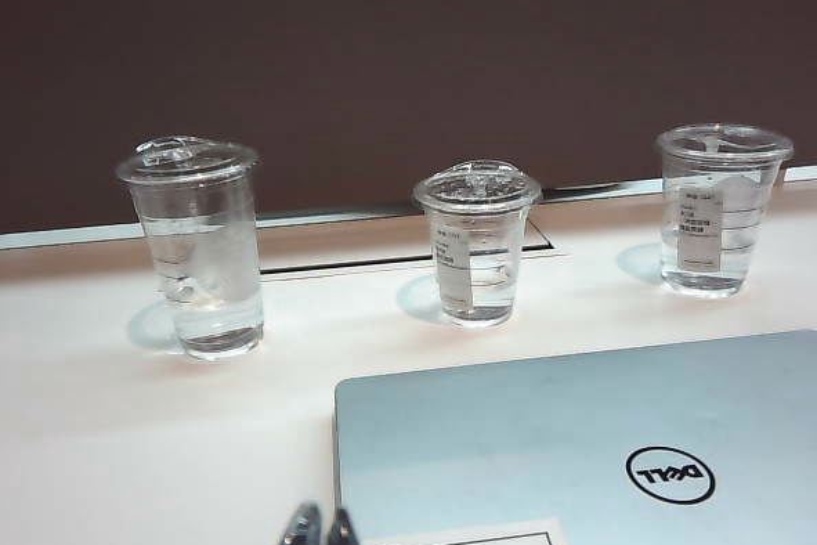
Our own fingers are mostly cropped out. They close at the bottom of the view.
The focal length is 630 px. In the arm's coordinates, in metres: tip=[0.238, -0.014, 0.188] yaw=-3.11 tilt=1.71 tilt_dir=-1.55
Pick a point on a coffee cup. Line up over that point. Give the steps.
Coffee cup: at (474, 241)
Where the gripper would land: below the image
Error right in the image ≈ 0.065 m
Error up in the image ≈ 0.359 m
Image right, in the arm's axes = (cos(yaw), sin(yaw)) = (cos(-3.11), sin(-3.11)) = (-1.000, -0.032)
Image up, in the arm's axes = (-sin(yaw), cos(yaw)) = (0.032, -1.000)
Move = error right * image right + error up * image up = 0.065 * (-1.000, -0.032) + 0.359 * (0.032, -1.000) = (-0.054, -0.361) m
Goal = tip + move = (0.238, -0.014) + (-0.054, -0.361) = (0.184, -0.375) m
Length of the move = sqrt((-0.054)^2 + (-0.361)^2) = 0.365 m
Lined up before moving (within 0.02 m)? 0.365 >= 0.02, so no
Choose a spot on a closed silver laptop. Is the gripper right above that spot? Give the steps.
Closed silver laptop: at (582, 444)
Where the gripper would land: below the image
Error right in the image ≈ 0.102 m
Error up in the image ≈ 0.210 m
Image right, in the arm's axes = (cos(yaw), sin(yaw)) = (cos(-3.11), sin(-3.11)) = (-1.000, -0.032)
Image up, in the arm's axes = (-sin(yaw), cos(yaw)) = (0.032, -1.000)
Move = error right * image right + error up * image up = 0.102 * (-1.000, -0.032) + 0.210 * (0.032, -1.000) = (-0.095, -0.213) m
Goal = tip + move = (0.238, -0.014) + (-0.095, -0.213) = (0.143, -0.227) m
Length of the move = sqrt((-0.095)^2 + (-0.213)^2) = 0.233 m
Lined up (within 0.02 m)? 0.233 >= 0.02, so no
